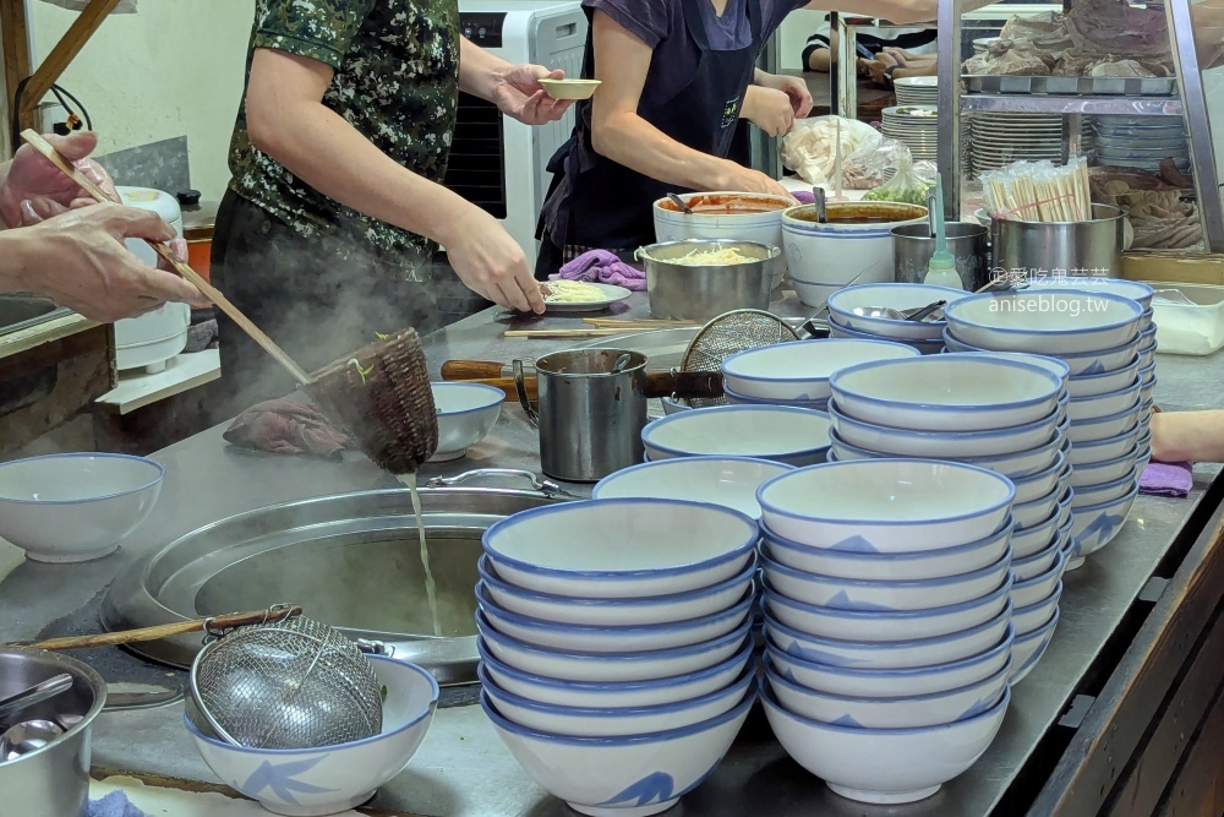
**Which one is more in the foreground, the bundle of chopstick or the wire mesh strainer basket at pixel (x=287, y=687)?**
The wire mesh strainer basket

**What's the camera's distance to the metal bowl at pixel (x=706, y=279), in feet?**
About 8.3 feet

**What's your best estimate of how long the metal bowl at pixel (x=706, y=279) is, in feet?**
About 0.5 feet

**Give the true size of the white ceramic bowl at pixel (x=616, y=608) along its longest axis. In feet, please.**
About 0.6 feet

